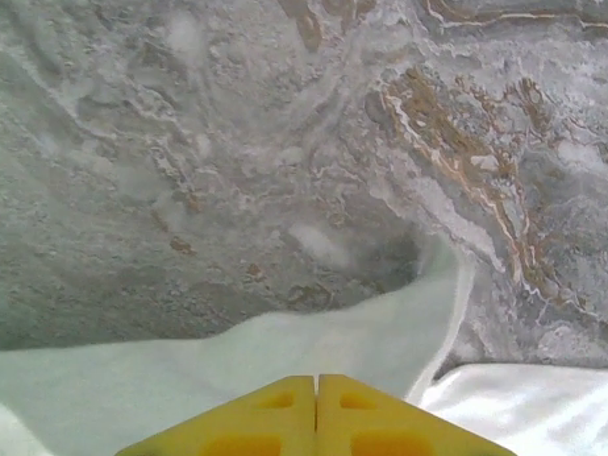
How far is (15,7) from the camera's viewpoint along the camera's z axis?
20.4 centimetres

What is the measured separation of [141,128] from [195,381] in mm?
112

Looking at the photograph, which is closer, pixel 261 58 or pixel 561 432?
pixel 261 58

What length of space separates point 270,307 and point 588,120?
20.1cm

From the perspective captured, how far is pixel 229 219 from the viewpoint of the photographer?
0.760 feet

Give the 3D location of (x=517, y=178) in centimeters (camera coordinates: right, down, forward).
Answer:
(11.2, -2.6, 27.0)

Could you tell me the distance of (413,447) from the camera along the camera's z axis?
7.1cm

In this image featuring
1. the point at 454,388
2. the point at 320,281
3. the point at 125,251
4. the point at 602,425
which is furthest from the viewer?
the point at 602,425

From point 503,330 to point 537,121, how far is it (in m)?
0.11

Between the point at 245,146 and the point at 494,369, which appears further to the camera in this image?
the point at 494,369

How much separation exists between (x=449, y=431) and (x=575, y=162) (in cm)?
25.3

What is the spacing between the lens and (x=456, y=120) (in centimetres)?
25.8

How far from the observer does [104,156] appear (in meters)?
0.22

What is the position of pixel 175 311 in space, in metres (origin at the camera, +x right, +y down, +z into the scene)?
(-0.056, 0.037, 0.228)

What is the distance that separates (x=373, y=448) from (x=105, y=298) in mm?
175

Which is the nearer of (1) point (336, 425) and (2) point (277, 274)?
(1) point (336, 425)

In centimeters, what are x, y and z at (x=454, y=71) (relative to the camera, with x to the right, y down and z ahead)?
(7.6, -7.8, 25.6)

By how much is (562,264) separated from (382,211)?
0.11 meters

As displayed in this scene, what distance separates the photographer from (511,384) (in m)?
0.28

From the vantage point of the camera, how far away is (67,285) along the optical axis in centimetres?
21.6

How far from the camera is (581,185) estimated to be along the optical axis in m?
0.28

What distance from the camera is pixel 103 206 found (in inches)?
8.57

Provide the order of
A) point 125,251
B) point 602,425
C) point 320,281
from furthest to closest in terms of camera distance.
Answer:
point 602,425 > point 320,281 > point 125,251
